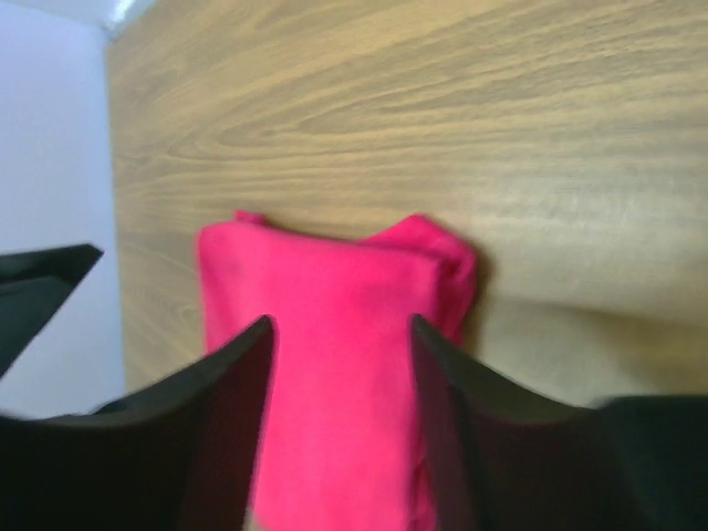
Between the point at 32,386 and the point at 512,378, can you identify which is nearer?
the point at 512,378

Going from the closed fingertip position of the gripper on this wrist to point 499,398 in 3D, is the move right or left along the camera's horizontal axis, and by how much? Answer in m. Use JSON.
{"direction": "right", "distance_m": 0.031}

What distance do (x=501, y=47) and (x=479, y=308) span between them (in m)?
0.10

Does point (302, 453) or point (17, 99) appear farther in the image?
point (17, 99)

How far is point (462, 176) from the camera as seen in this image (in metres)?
0.18

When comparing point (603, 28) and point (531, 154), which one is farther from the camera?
point (531, 154)

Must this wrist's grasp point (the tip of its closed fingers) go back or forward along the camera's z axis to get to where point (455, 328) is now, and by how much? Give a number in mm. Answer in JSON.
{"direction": "forward", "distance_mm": 35}

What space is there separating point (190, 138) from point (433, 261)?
0.31 metres

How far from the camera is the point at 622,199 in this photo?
14.0 cm

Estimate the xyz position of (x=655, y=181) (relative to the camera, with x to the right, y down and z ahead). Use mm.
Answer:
(92, -27, 132)

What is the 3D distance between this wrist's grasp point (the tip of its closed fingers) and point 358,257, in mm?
60

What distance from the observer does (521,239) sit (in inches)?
6.56

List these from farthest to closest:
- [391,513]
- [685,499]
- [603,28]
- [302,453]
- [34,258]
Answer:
[34,258] → [302,453] → [391,513] → [603,28] → [685,499]

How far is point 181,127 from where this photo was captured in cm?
40.6

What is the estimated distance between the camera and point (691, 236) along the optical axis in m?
0.13

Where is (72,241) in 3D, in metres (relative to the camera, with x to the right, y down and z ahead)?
(-0.395, -0.038, 0.603)

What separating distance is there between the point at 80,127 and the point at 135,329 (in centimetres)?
28.8

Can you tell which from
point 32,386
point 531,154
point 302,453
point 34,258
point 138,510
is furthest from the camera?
point 32,386

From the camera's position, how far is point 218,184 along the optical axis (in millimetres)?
358

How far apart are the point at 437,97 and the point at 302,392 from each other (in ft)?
0.53

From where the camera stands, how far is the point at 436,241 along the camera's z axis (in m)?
0.19

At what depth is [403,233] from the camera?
0.20 m

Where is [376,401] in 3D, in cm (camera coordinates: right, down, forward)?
(0.9, 6.0, 20.0)

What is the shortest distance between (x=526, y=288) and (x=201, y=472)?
132 mm

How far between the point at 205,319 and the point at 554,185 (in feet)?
0.83

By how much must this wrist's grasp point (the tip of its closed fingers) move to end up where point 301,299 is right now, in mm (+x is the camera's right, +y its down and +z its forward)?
(-24, -3, 87)

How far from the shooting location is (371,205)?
0.743 feet
